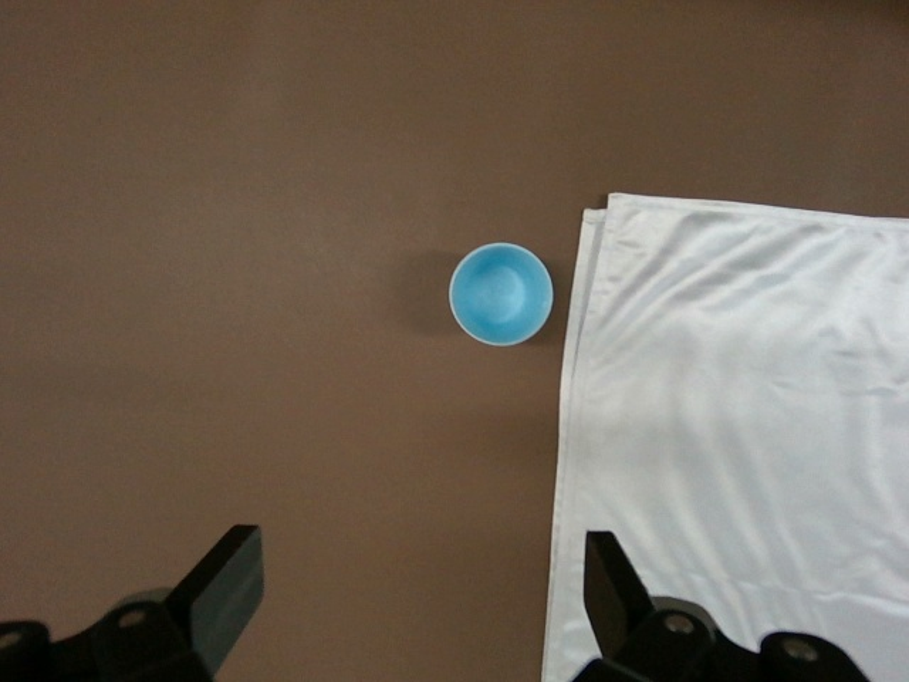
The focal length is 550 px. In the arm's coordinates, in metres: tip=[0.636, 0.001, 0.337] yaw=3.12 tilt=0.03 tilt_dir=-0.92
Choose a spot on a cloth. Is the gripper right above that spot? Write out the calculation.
Cloth: at (733, 419)
Where the gripper would land: (455, 391)
Offset right in the picture ≈ 0.253 m
Offset up in the picture ≈ -0.031 m
Picture right, in the arm's axes = (cos(yaw), sin(yaw)) = (cos(3.12), sin(3.12)) = (-1.000, 0.022)
Picture up, in the arm's axes = (-sin(yaw), cos(yaw)) = (-0.022, -1.000)
Move = offset right × picture right + offset up × picture up = 0.253 × (-1.000, 0.022) + (-0.031) × (-0.022, -1.000) = (-0.252, 0.037) m
Goal = tip + move = (0.636, 0.001) + (-0.252, 0.037) = (0.384, 0.038) m
Length of the move = √((-0.252)² + 0.037²) = 0.255 m
Lined up (within 0.02 m)? 0.255 ≥ 0.02, so no
